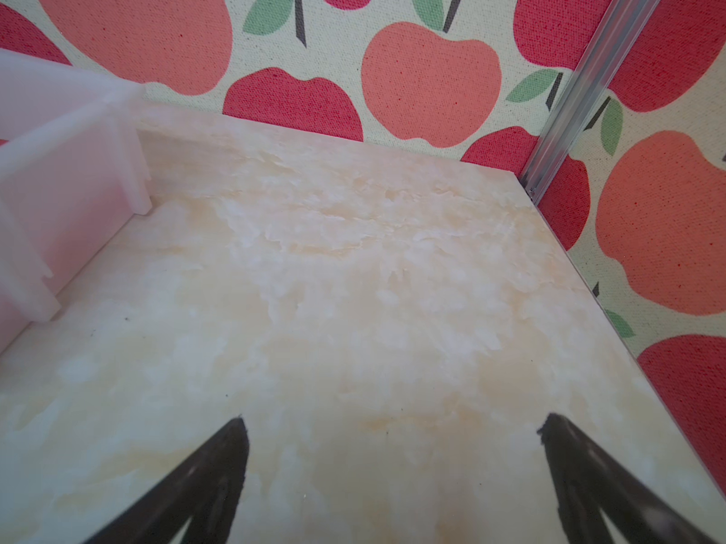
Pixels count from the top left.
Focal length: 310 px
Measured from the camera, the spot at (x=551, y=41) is 348 mm away.
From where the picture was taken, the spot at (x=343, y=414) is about 173 mm away.
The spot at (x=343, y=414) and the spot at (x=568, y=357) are 175 mm apart.
